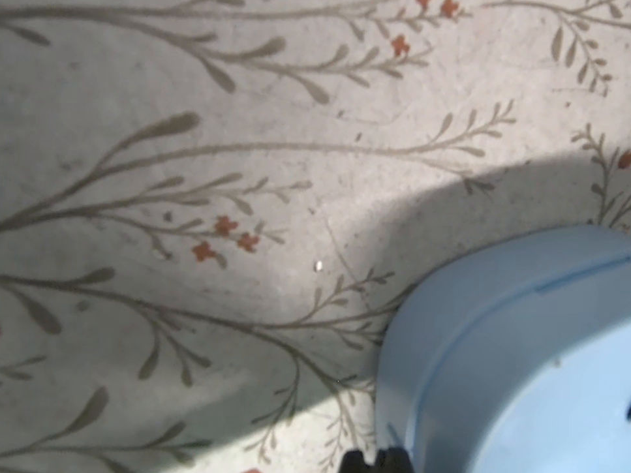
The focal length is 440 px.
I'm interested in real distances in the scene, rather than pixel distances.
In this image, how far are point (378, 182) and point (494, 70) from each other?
0.114ft

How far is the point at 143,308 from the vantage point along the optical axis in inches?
3.40

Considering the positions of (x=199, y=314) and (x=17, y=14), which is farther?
(x=199, y=314)

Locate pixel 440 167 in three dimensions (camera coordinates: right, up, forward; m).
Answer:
(0.028, 0.015, 0.095)

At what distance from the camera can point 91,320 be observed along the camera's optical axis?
0.084 m

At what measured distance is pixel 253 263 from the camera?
0.295 ft

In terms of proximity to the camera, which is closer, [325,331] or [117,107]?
[117,107]

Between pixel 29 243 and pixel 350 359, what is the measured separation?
0.068 metres

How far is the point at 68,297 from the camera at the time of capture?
0.267 feet

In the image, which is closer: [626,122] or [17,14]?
[17,14]

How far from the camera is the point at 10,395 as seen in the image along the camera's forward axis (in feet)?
0.277

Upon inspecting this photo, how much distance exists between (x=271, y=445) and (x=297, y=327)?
0.030 m

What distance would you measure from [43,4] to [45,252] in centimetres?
3.5

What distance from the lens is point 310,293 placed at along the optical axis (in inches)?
3.82

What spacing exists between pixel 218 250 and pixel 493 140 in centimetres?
6.5

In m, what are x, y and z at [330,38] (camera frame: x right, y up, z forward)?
(0.003, 0.034, 0.079)

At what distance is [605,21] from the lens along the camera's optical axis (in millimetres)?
95

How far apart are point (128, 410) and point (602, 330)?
9.3cm

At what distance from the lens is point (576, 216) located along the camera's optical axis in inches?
4.50

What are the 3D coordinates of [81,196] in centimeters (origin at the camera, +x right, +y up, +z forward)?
(-3.7, 0.6, 7.6)

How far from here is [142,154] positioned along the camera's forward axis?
0.251 ft
